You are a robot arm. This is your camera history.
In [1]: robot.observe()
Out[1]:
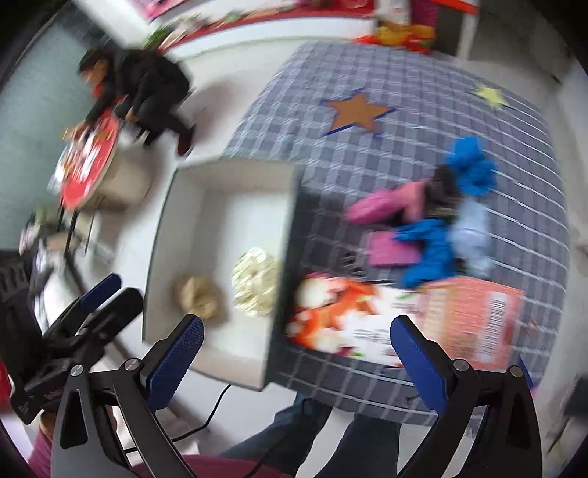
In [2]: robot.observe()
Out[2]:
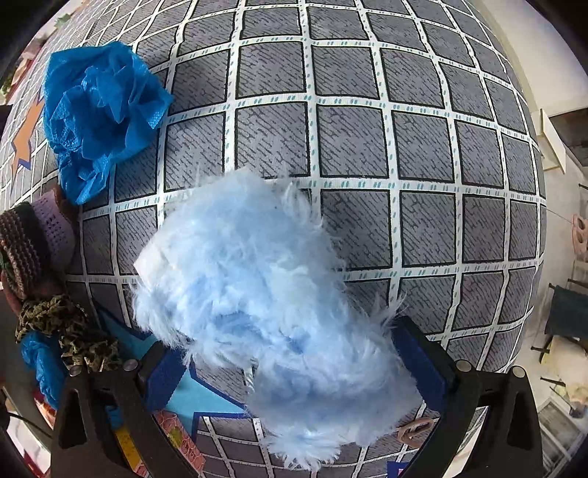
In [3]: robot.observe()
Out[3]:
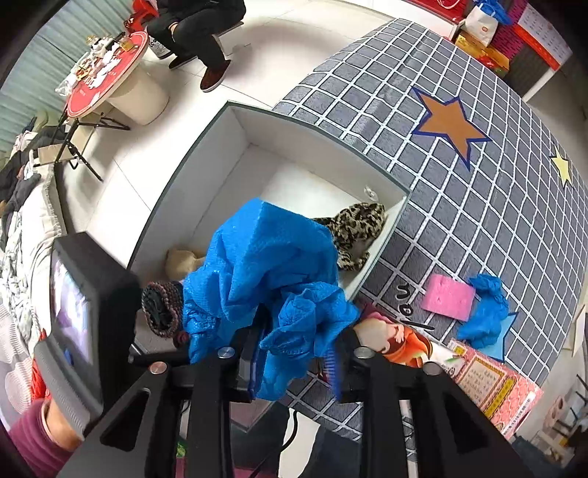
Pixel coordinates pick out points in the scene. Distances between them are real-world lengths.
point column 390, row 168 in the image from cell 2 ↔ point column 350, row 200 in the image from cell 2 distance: 25 mm.
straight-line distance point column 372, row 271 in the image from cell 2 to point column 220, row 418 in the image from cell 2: 140 mm.
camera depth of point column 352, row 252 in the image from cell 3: 209 mm.
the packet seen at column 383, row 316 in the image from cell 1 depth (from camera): 237 mm.
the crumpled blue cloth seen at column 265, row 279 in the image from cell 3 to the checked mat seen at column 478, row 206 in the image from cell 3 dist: 325 mm.
